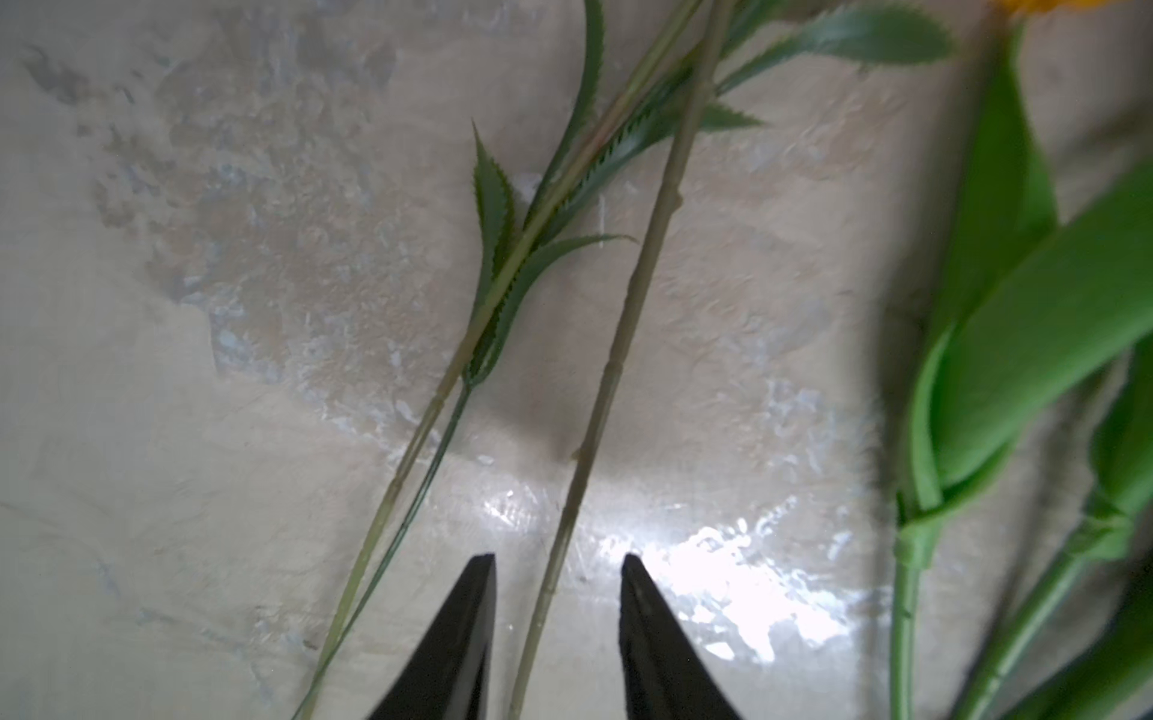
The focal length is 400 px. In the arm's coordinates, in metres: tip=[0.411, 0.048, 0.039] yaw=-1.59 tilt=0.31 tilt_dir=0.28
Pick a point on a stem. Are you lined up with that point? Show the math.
Stem: at (666, 206)
Where the gripper would land: (558, 517)
Gap right in the picture ≈ 0.027 m
Gap up in the picture ≈ 0.082 m
Picture right, in the arm's axes = (cos(yaw), sin(yaw)) = (cos(-1.59), sin(-1.59)) = (-0.019, -1.000)
Picture up, in the arm's axes = (-sin(yaw), cos(yaw)) = (1.000, -0.019)
Move = gap right * picture right + gap up * picture up = 0.027 * (-0.019, -1.000) + 0.082 * (1.000, -0.019) = (0.081, -0.029) m
Target = tip + move = (0.411, 0.048) + (0.081, -0.029) = (0.492, 0.019) m
Distance to move = sqrt(0.081^2 + (-0.029)^2) = 0.086 m
Lined up (within 0.02 m)? 0.086 >= 0.02, so no
